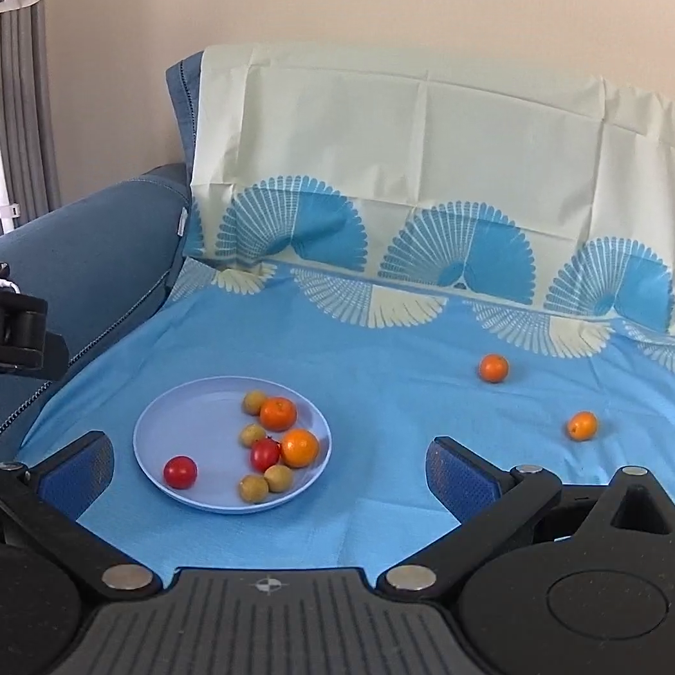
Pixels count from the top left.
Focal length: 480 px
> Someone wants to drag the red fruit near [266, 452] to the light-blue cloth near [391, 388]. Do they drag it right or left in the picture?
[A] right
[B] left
[A] right
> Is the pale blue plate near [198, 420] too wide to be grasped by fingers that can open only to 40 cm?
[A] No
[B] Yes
[A] No
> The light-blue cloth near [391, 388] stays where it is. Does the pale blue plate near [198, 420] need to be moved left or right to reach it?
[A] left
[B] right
[B] right
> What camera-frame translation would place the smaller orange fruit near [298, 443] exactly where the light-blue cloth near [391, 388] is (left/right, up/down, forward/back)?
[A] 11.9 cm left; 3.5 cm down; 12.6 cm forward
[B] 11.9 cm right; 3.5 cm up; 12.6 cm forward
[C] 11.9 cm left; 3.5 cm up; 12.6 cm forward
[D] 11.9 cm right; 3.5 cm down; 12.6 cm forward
[B] 11.9 cm right; 3.5 cm up; 12.6 cm forward
